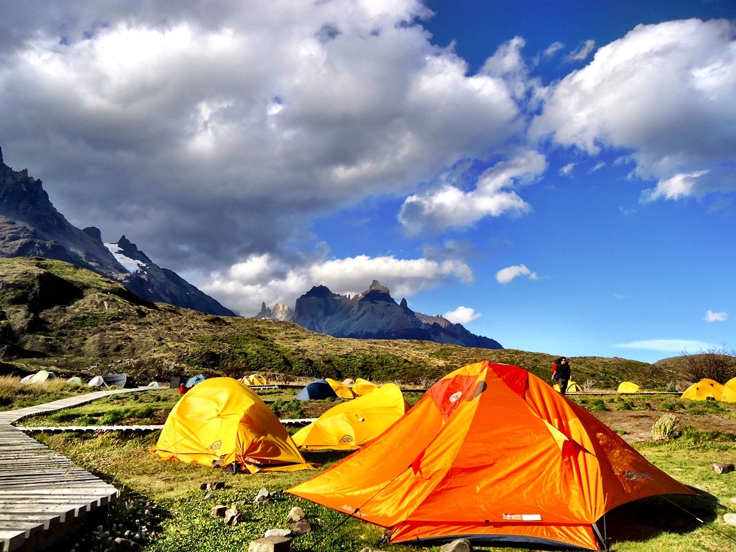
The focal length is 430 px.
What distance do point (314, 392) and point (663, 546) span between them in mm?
24064

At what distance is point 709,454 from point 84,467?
52.4 feet

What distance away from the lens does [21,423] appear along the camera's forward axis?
18.2m

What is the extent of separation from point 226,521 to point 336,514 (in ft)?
5.84

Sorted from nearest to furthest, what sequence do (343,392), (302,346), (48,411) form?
(48,411), (343,392), (302,346)

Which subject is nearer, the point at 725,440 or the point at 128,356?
the point at 725,440

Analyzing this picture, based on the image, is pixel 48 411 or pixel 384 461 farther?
pixel 48 411

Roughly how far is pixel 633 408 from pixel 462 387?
18948mm

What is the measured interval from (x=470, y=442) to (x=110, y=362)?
54.9 meters

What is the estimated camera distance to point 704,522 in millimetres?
6676

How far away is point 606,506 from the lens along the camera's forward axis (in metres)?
6.33

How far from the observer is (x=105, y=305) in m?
66.6

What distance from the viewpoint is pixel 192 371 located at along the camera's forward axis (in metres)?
48.5

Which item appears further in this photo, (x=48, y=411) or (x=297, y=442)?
(x=48, y=411)

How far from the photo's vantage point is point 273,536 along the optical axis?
5.74m

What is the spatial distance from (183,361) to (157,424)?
36.7 meters

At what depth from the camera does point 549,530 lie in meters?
6.23

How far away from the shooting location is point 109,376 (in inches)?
1625

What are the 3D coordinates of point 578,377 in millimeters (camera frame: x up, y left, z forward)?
(-12958, -26816, 54875)

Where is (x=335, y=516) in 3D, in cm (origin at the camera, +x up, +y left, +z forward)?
(-401, 54, 718)

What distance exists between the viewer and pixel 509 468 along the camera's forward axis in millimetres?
6777

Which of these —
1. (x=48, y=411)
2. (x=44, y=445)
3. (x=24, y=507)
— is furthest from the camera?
(x=48, y=411)

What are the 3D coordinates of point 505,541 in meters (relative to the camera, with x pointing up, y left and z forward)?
(-3.83, -1.98, 6.20)
